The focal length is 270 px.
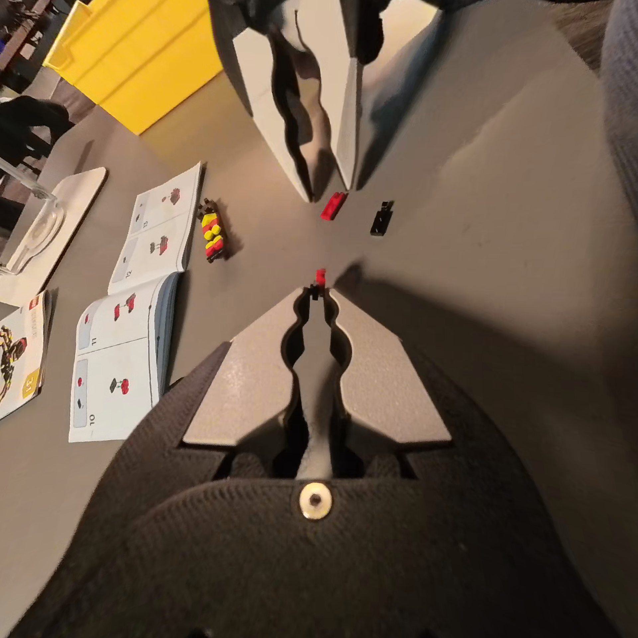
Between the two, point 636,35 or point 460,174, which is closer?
point 636,35

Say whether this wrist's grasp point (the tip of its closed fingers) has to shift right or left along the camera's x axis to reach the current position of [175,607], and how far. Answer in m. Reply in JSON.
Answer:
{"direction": "left", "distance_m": 0.021}

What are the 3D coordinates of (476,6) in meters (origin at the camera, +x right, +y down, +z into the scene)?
(0.120, -0.237, 0.203)

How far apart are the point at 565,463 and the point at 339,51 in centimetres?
22.1

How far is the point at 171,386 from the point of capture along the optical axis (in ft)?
0.625

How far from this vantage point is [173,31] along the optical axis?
12.06 inches

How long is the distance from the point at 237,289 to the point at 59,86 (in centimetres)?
615.0

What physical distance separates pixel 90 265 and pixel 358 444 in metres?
0.384

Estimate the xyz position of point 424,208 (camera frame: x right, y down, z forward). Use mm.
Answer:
(64, -67, 163)

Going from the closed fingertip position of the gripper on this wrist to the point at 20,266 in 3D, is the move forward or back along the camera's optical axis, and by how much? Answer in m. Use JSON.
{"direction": "forward", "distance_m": 0.232}

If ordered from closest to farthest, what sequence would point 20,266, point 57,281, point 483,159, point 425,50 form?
1. point 483,159
2. point 425,50
3. point 57,281
4. point 20,266

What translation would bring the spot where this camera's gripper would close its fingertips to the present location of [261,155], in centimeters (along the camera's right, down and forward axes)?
(-5.4, -13.9, 9.9)

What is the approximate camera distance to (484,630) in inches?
1.46

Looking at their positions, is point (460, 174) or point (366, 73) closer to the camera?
point (460, 174)

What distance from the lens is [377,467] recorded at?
0.193 ft

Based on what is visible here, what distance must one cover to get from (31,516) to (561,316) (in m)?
0.375

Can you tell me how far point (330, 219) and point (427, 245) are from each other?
7.0 centimetres

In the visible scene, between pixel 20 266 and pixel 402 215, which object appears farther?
pixel 20 266

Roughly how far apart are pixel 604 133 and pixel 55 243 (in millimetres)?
561

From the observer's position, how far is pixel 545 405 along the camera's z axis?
0.109 m

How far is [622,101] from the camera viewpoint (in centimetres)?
11.4

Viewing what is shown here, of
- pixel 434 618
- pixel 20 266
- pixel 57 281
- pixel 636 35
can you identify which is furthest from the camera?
pixel 20 266

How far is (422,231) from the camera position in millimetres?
158

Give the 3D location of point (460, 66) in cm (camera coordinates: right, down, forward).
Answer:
(10.0, -17.9, 18.9)

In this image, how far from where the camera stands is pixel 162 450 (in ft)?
0.203

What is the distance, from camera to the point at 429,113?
18.6 centimetres

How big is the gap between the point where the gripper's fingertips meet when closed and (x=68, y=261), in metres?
0.378
